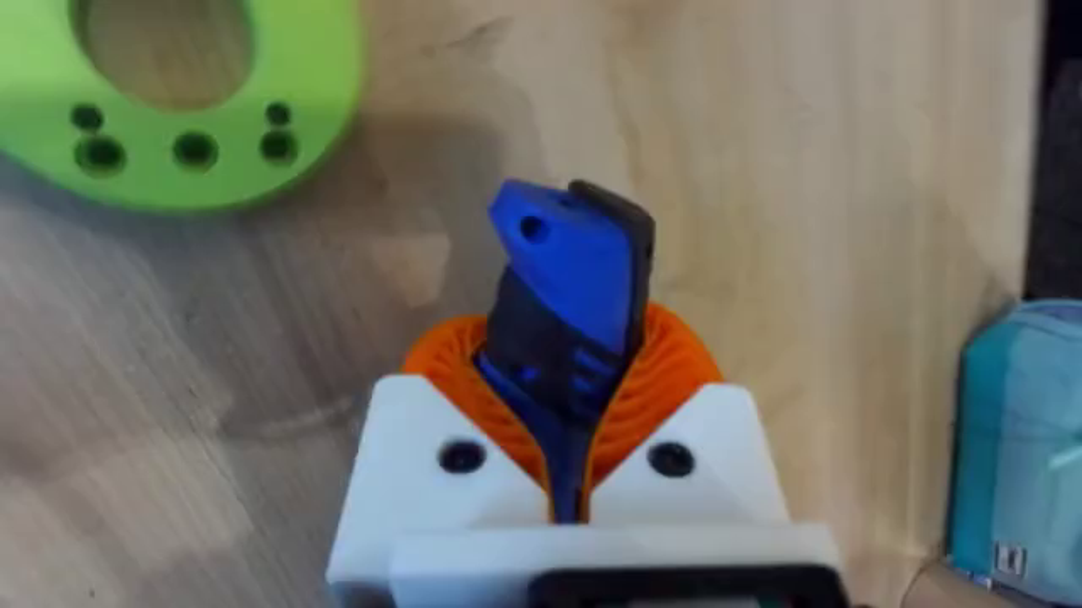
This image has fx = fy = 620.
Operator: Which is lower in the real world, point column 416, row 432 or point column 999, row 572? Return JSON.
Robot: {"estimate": "point column 999, row 572"}
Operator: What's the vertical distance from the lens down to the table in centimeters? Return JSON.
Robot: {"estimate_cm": 19.3}
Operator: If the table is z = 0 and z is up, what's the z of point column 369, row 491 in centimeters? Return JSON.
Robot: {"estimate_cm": 10.1}
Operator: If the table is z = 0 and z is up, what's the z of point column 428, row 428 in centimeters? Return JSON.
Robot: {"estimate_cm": 9.2}
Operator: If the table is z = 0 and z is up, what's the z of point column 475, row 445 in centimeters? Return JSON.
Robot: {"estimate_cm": 9.9}
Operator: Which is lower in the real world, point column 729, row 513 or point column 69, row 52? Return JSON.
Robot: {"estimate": "point column 69, row 52"}
